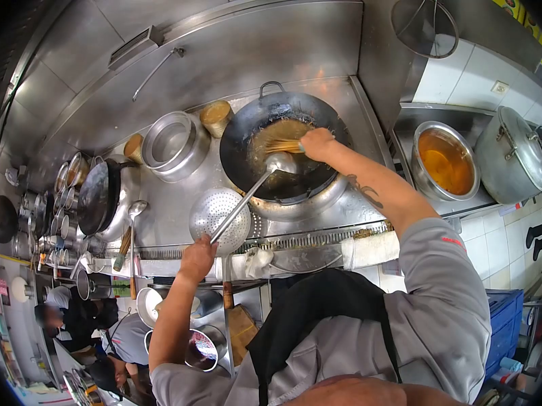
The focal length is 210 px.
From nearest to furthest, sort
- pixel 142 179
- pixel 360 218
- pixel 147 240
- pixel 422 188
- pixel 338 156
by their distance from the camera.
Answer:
pixel 338 156, pixel 422 188, pixel 360 218, pixel 147 240, pixel 142 179

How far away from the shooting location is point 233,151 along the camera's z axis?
29.24 inches

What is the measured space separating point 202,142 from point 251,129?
1.026 ft

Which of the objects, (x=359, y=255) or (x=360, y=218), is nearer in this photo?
(x=359, y=255)

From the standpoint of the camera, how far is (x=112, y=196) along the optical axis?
0.88m

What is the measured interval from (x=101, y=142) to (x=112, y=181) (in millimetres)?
552

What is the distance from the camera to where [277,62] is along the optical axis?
896 mm

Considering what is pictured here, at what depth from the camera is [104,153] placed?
118.7 centimetres

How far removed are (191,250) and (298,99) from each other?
666 millimetres

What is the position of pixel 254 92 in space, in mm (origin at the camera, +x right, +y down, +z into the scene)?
(-91, -604, 1021)

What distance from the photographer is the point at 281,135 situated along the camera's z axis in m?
0.79

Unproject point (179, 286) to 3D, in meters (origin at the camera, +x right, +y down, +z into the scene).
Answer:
(-0.209, 0.190, 0.416)

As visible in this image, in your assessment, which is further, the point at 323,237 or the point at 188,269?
the point at 323,237

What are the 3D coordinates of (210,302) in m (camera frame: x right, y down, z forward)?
(-0.210, 0.345, 0.643)

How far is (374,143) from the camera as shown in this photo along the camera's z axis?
0.86 m

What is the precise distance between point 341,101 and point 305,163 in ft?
1.50

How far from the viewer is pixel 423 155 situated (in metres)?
0.60

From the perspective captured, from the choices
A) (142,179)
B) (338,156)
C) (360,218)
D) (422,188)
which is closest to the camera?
(338,156)

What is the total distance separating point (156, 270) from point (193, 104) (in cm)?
87.7

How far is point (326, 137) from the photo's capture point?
0.47m

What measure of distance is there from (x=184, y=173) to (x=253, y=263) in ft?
1.96

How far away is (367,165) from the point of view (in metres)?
0.39
